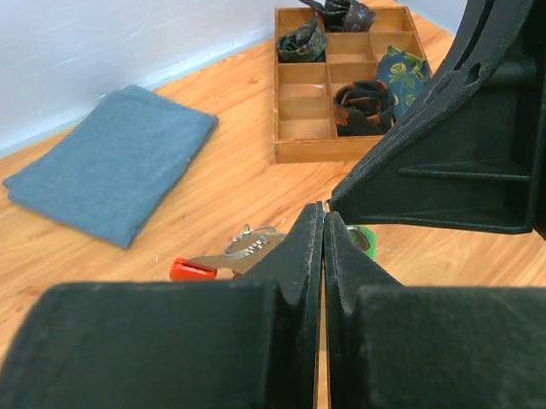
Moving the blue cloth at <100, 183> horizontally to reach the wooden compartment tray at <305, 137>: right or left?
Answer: Right.
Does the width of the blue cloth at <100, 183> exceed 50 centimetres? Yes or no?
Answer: No.
